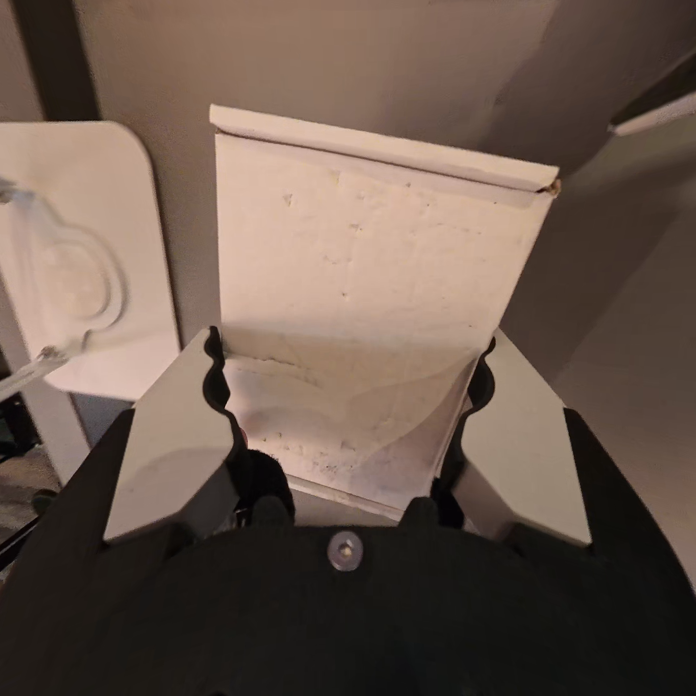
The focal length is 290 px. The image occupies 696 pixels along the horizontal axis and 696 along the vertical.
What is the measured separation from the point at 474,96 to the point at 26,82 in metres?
0.31

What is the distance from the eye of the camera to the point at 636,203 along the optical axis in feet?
0.57

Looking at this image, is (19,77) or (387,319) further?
(19,77)

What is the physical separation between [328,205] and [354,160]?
0.01 m

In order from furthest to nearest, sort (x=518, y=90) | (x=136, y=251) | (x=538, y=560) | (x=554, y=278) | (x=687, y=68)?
(x=136, y=251) → (x=554, y=278) → (x=518, y=90) → (x=687, y=68) → (x=538, y=560)

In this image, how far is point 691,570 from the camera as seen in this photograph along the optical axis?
0.25 metres

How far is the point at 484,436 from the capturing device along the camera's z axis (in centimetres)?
7.4

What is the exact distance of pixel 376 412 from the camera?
12.3cm

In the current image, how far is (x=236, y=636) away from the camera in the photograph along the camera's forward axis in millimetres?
40

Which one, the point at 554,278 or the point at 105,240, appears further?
the point at 105,240

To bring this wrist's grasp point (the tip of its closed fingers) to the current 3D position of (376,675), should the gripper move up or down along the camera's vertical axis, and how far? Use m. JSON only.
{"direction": "down", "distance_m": 0.057}

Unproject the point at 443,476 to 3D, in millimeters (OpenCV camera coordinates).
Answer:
(28, 37, 85)

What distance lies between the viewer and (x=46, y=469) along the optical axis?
1555mm

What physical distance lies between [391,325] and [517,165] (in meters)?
0.06

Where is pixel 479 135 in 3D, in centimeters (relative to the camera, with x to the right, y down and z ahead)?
(8.0, -12.9, 17.7)

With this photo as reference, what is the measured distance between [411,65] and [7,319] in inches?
16.13

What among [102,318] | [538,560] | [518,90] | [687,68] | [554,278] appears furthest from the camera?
[102,318]

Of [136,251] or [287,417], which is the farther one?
[136,251]

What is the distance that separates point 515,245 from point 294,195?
0.232 ft

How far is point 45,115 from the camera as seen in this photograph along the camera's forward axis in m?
0.21

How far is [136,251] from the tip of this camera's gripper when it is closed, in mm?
201

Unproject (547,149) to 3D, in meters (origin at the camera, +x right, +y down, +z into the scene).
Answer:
(0.119, -0.118, 0.174)

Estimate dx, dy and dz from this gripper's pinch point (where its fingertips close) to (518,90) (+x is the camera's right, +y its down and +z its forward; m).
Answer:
(0.097, -0.132, 0.015)

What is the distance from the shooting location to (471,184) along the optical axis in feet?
0.28

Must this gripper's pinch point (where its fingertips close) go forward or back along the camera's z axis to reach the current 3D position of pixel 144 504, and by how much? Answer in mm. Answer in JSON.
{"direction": "back", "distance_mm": 92}

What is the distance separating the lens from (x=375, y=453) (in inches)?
5.17

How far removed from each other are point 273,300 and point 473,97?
0.17 metres
